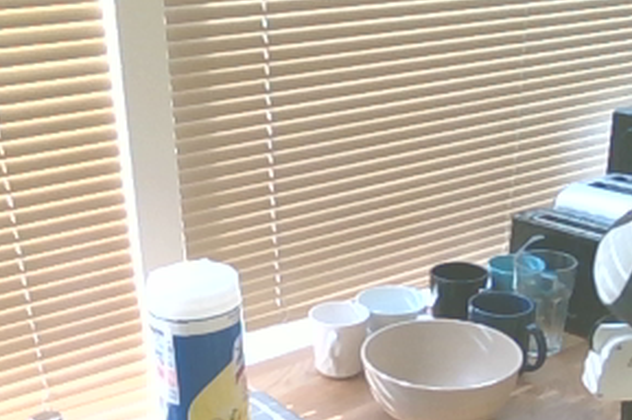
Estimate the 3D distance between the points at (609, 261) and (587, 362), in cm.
18.7
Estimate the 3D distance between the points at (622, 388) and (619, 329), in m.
0.061
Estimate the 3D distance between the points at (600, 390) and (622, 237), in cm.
21.4
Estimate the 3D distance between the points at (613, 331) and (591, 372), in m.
0.047
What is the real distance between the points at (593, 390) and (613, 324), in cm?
6.9
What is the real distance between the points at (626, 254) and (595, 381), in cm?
20.2
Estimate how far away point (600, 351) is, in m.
0.848
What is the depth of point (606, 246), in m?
0.723
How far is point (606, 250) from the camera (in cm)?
72.1
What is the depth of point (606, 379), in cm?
85.5
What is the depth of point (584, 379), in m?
0.877
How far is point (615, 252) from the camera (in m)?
0.708
